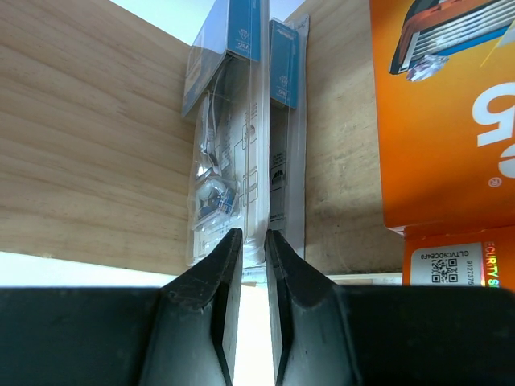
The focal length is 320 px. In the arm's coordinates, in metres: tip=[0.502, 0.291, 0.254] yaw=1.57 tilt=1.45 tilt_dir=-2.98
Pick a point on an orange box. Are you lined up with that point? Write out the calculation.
Orange box: at (444, 54)
Going straight down, the gripper lands at: (298, 244)
Error right in the picture ~ 0.096 m
Error up in the picture ~ 0.034 m
Picture right, in the arm's axes = (cos(yaw), sin(yaw)) = (cos(1.57), sin(1.57)) = (0.001, 1.000)
Picture up, in the arm's axes = (-sin(yaw), cos(yaw)) = (-1.000, 0.001)
Move = error right * picture right + error up * picture up = 0.096 * (0.001, 1.000) + 0.034 * (-1.000, 0.001) = (-0.034, 0.096) m
New position = tip + move = (0.502, 0.291) + (-0.034, 0.096) = (0.468, 0.387) m
Distance to move = sqrt((-0.034)**2 + 0.096**2) = 0.102 m
Lined up (within 0.02 m)? 0.102 >= 0.02, so no
